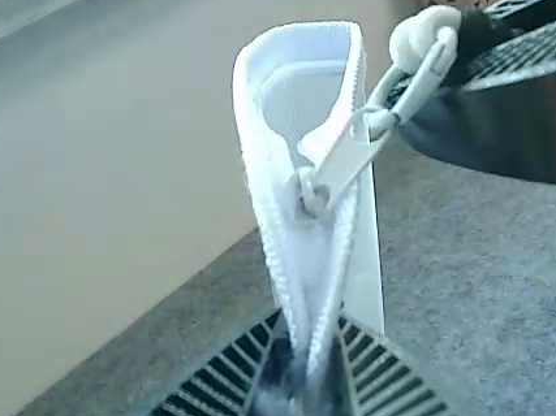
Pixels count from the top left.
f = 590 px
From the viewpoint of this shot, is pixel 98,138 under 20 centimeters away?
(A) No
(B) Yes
A
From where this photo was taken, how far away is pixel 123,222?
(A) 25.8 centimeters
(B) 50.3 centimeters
B
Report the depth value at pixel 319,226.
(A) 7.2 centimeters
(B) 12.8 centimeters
B
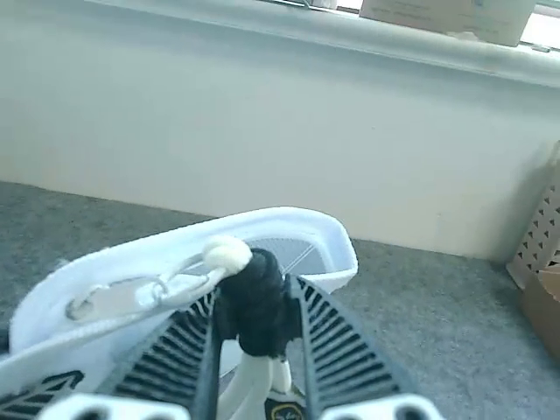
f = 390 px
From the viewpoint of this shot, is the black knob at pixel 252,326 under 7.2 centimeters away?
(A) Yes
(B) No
B
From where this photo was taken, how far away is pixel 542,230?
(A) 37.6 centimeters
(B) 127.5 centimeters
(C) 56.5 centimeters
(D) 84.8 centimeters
C
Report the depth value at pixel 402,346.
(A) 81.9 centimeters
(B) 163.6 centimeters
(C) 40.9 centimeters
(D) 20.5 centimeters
C
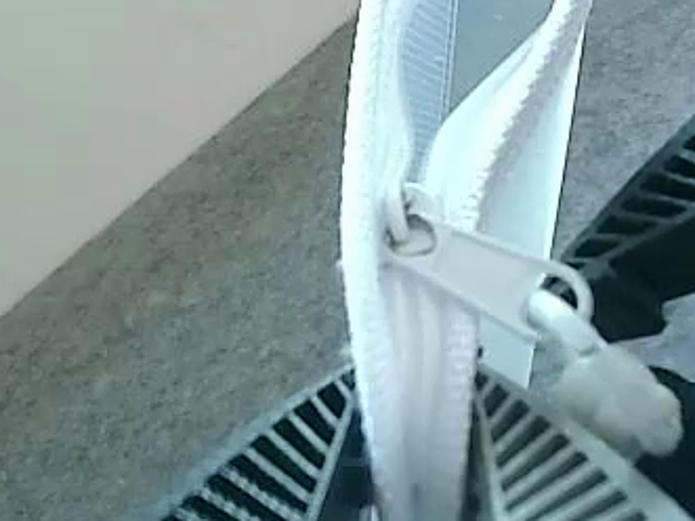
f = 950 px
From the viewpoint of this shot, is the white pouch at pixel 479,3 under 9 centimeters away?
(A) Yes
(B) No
B
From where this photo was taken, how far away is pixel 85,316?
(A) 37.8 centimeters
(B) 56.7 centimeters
B
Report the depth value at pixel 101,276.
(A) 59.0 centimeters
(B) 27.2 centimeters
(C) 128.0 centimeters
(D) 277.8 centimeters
A
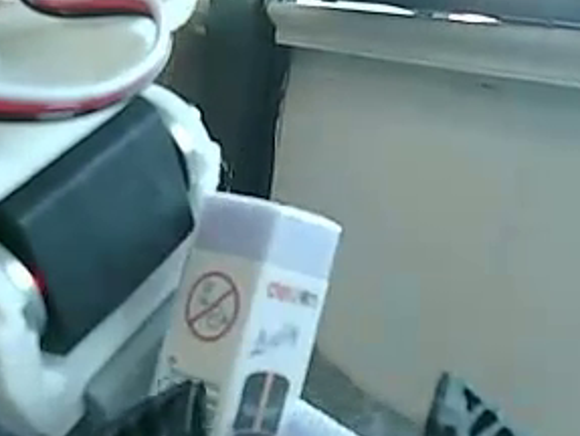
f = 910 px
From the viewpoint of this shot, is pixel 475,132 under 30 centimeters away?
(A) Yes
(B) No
B
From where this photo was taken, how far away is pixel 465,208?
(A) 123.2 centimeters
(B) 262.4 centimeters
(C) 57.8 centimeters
C
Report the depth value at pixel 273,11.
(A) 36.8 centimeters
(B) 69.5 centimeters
B
